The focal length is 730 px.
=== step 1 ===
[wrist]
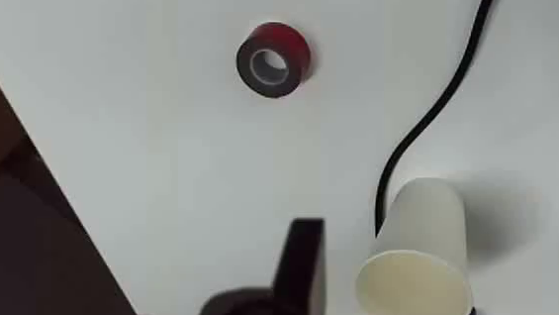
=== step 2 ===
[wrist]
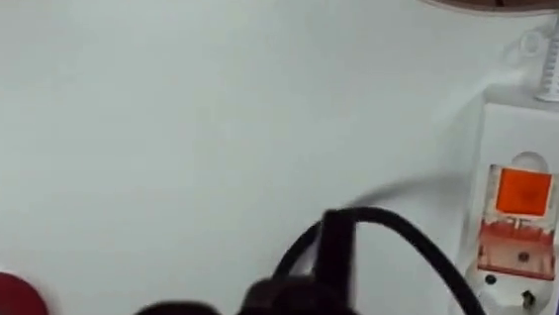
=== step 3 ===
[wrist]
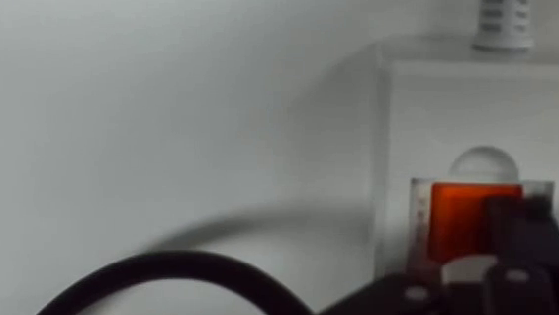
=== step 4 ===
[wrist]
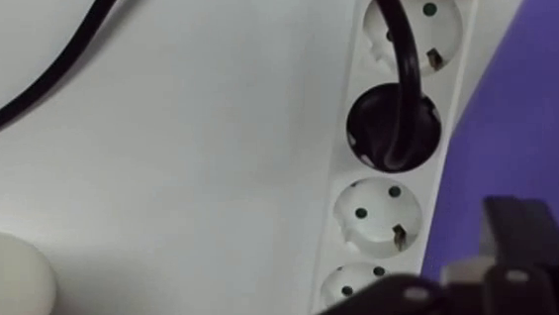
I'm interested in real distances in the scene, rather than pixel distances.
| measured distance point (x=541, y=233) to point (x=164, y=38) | 24 centimetres |
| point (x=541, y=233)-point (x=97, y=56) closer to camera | point (x=541, y=233) |
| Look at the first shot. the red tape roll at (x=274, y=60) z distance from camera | 55 centimetres |
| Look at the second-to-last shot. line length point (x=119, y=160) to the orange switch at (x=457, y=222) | 10 centimetres |
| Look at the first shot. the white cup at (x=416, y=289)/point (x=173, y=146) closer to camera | the white cup at (x=416, y=289) |
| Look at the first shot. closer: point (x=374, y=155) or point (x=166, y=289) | point (x=374, y=155) |
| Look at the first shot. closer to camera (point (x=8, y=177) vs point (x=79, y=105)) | point (x=79, y=105) |
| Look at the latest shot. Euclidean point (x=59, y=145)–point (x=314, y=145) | 12 centimetres |
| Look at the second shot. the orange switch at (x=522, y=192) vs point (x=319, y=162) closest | the orange switch at (x=522, y=192) |
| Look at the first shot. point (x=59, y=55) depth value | 63 centimetres |
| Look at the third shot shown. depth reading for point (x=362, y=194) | 21 centimetres |
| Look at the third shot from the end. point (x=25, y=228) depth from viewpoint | 43 centimetres |
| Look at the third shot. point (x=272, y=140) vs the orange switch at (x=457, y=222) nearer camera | the orange switch at (x=457, y=222) |
